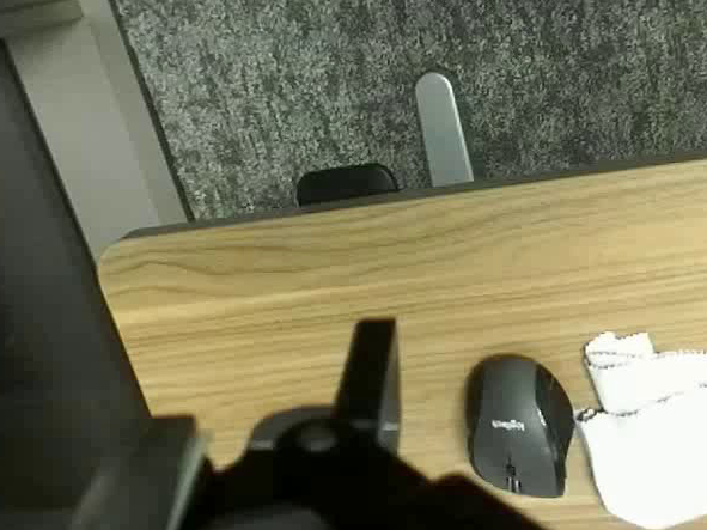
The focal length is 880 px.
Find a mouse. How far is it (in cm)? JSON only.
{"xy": [516, 422], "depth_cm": 55.0}
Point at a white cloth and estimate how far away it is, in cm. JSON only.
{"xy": [675, 455], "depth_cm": 56.4}
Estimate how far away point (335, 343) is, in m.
0.608
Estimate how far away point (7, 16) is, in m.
1.281
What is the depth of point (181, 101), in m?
1.429
